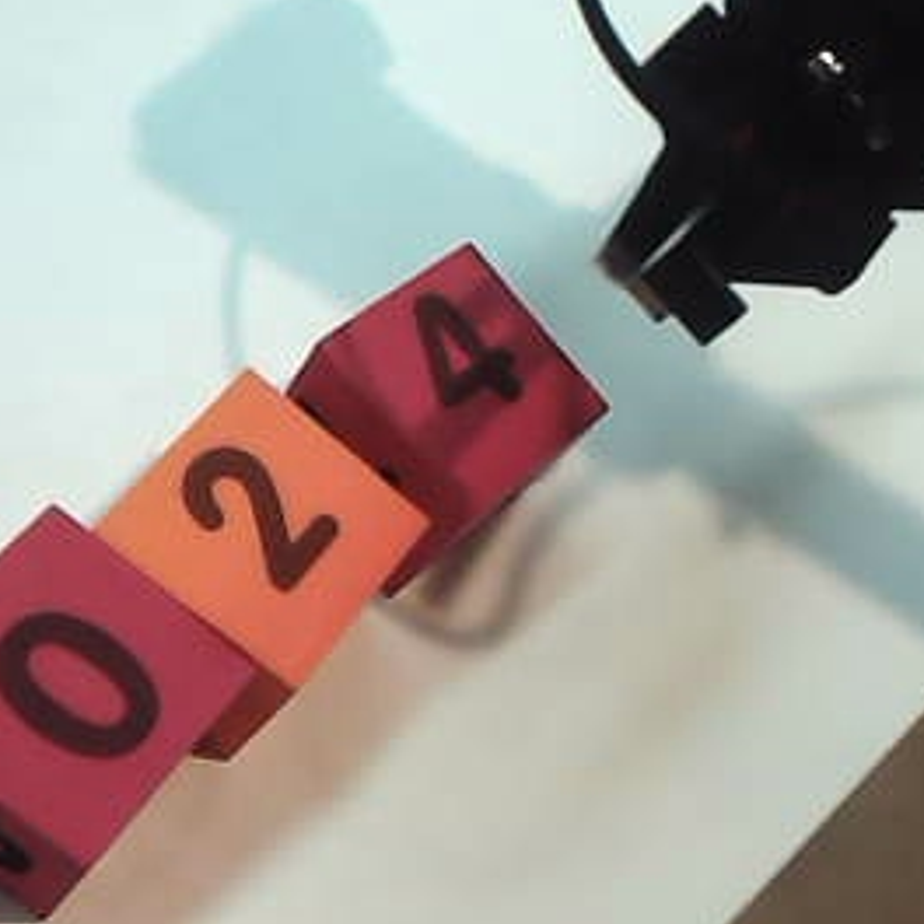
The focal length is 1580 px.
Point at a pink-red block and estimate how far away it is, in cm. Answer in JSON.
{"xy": [442, 379], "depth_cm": 33.7}
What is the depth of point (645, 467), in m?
0.431
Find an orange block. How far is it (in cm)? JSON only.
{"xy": [257, 519], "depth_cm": 31.4}
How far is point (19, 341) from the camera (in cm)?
36.7
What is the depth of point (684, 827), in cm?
39.3
